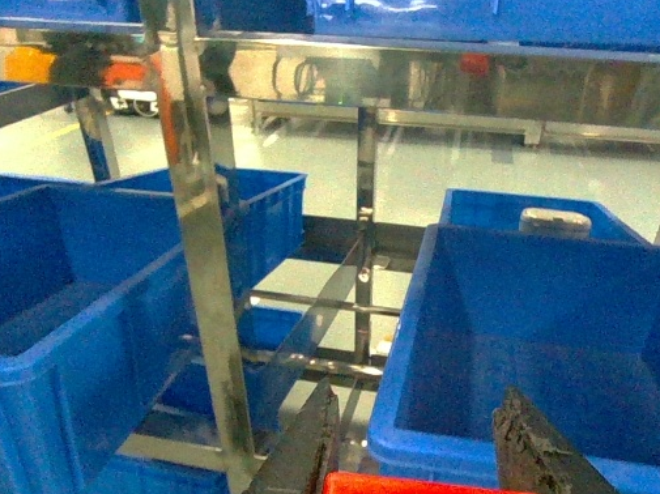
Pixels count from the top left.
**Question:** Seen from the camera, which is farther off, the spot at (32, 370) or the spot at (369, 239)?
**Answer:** the spot at (369, 239)

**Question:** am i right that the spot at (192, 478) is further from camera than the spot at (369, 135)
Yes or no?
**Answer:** no

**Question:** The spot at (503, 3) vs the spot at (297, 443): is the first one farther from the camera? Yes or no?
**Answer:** yes

